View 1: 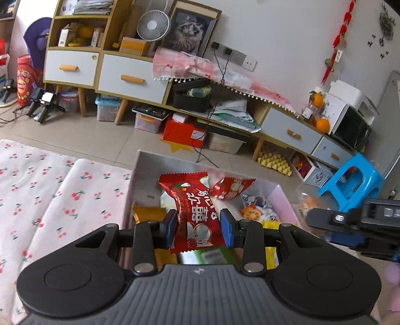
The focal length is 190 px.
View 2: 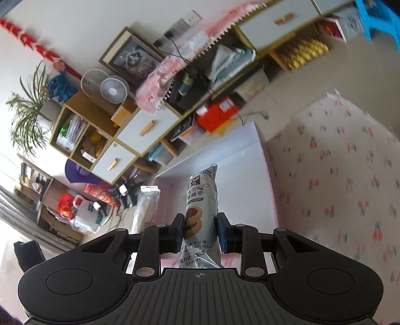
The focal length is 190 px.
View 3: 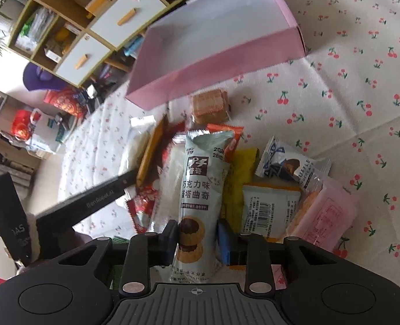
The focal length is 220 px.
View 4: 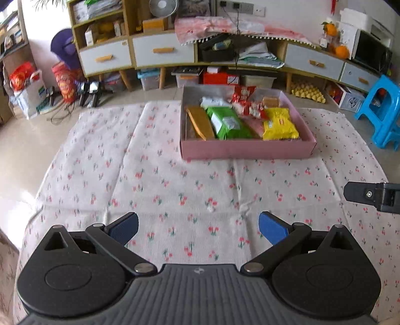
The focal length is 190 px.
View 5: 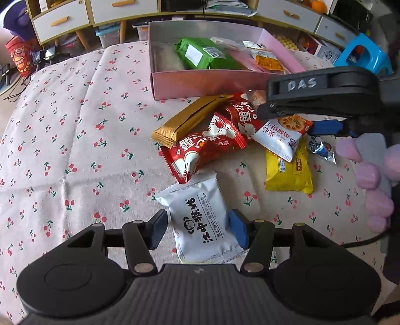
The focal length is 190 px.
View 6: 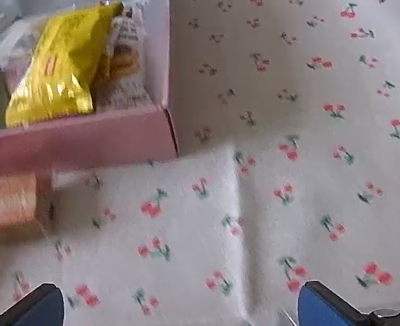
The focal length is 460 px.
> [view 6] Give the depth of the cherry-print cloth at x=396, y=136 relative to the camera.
approx. 26.3 cm
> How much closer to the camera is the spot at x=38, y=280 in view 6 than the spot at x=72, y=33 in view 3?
72.4 cm
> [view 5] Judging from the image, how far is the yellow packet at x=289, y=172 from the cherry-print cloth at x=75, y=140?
approx. 25.5 cm
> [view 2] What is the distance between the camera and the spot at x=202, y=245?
approx. 10.9 cm
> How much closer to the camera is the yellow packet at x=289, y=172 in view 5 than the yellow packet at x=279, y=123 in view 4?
12.1 cm
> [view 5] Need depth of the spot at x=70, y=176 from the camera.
approx. 17.6 cm
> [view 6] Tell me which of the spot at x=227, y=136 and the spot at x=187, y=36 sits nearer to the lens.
the spot at x=227, y=136
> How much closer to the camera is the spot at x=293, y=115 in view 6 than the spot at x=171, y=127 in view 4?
8.9 cm
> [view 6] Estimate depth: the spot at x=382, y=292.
approx. 20.9 cm
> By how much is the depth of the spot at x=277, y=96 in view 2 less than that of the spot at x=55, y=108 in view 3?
65.8 cm
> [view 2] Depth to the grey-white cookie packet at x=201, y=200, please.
approx. 12.9 cm
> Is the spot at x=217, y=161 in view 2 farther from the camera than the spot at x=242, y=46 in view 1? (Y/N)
N
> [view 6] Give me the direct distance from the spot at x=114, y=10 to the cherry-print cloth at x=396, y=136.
approx. 19.5 cm
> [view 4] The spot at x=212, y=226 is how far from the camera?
approx. 24.4 cm
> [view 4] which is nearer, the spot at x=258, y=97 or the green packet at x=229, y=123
the green packet at x=229, y=123
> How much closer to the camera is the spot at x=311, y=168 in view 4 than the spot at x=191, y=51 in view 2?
45.5 cm
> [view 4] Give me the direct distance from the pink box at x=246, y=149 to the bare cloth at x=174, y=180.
approx. 12.8 cm
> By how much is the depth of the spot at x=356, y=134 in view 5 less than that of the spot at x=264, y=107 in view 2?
73.9 cm
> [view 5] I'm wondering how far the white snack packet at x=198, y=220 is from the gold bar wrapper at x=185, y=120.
approx. 10.7 cm
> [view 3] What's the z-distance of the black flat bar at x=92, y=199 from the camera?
approx. 17.8 cm
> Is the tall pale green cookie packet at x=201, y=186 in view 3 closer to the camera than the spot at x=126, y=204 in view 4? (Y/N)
Y
